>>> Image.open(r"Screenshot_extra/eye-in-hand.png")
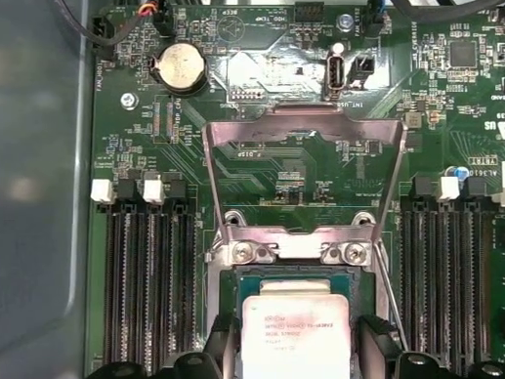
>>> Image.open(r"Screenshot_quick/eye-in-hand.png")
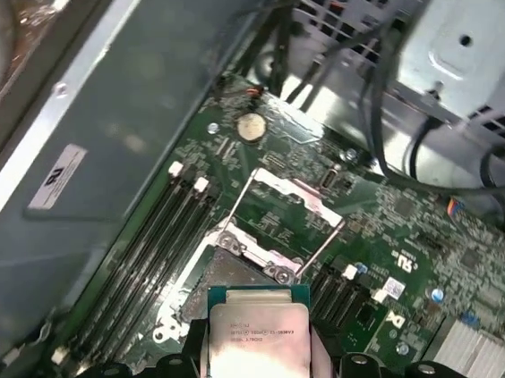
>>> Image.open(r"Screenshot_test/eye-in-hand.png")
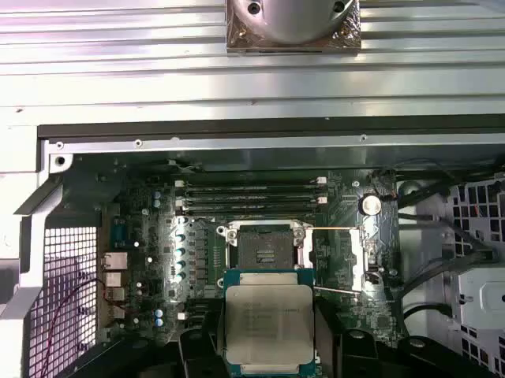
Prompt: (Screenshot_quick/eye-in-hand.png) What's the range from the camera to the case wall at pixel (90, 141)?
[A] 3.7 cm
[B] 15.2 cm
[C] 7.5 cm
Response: [B] 15.2 cm

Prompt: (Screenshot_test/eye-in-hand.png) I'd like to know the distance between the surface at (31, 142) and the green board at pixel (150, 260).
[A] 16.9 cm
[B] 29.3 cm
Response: [A] 16.9 cm

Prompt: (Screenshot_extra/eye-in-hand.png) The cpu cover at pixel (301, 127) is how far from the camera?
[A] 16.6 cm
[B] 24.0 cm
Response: [A] 16.6 cm

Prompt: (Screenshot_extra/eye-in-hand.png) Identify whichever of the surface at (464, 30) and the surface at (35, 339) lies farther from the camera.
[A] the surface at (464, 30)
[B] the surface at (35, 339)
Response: [A] the surface at (464, 30)

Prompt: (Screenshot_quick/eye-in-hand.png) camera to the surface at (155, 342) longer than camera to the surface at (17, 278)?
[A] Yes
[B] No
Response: [A] Yes

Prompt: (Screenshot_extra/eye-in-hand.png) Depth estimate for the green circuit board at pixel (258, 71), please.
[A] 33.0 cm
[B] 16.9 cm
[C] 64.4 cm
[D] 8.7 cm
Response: [B] 16.9 cm

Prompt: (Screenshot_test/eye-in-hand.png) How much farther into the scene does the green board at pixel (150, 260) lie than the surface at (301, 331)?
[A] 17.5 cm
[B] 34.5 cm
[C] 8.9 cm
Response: [A] 17.5 cm

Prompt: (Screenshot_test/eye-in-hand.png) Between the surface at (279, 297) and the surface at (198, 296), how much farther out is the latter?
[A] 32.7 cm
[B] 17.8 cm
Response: [B] 17.8 cm

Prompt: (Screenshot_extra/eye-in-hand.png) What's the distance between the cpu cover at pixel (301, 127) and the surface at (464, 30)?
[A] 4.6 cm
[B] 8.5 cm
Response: [B] 8.5 cm

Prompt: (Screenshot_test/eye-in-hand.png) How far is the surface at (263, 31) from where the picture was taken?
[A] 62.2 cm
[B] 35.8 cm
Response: [B] 35.8 cm

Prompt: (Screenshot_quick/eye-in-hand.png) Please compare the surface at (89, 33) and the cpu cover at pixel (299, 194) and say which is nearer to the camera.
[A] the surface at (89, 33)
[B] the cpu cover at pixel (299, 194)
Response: [A] the surface at (89, 33)

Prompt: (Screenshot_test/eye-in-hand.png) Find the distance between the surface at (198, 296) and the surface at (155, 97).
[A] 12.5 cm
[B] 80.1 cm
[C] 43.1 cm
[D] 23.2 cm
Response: [D] 23.2 cm

